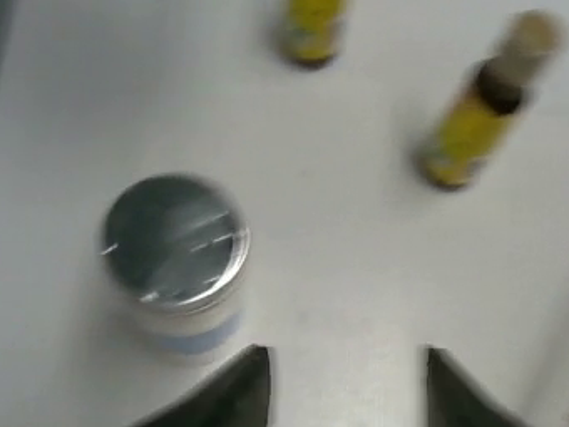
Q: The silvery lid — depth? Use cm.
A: 26.6 cm
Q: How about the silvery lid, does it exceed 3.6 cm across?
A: yes
